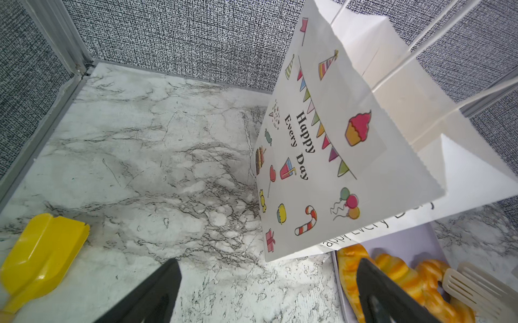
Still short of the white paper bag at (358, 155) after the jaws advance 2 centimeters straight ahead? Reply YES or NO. YES
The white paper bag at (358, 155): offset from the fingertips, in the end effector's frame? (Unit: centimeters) It's 6.7 centimeters right, 3.6 centimeters up and 5.7 centimeters forward.
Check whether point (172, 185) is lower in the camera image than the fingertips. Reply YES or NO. NO.
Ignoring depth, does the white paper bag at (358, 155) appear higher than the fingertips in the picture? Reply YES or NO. YES.
